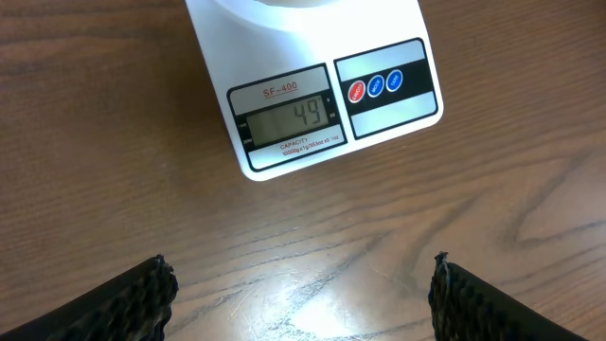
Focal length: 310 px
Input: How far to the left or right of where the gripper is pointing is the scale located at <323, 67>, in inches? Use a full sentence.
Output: The horizontal offset in the image from the tool tip to the scale located at <323, 67> is 0.5 inches to the right.
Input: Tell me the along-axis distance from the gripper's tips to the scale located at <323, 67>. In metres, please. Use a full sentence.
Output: For the fingertips to be even with the scale located at <323, 67>, the arm must advance 0.141 metres.
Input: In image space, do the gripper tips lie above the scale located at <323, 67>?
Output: No.
